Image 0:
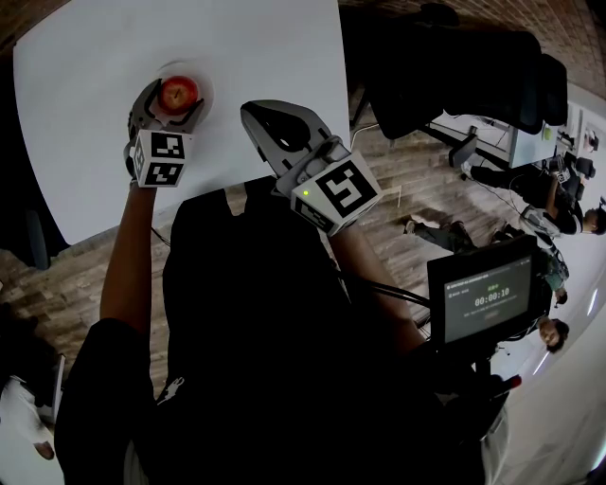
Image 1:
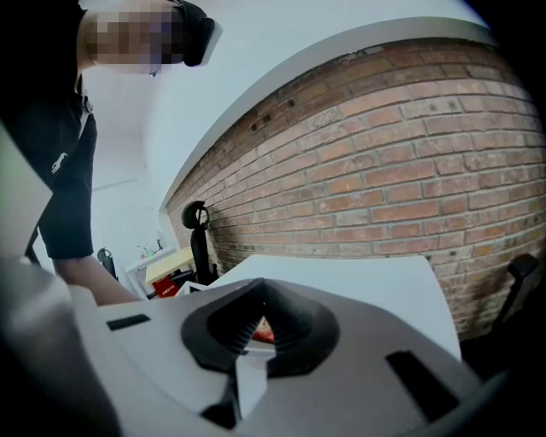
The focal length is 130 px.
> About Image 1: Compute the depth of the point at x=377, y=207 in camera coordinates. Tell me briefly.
I'd estimate 33.2 centimetres.
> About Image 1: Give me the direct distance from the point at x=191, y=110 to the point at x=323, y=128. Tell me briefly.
It's about 65.7 centimetres.
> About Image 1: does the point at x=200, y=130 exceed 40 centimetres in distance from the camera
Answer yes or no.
Yes
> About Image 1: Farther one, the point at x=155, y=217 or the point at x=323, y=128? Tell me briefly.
Probably the point at x=155, y=217.
